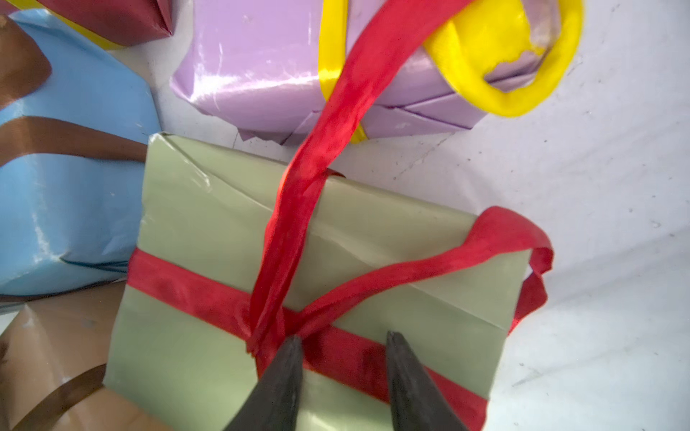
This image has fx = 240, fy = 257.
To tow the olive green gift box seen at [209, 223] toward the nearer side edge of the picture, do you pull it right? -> no
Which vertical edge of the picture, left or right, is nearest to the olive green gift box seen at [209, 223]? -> left
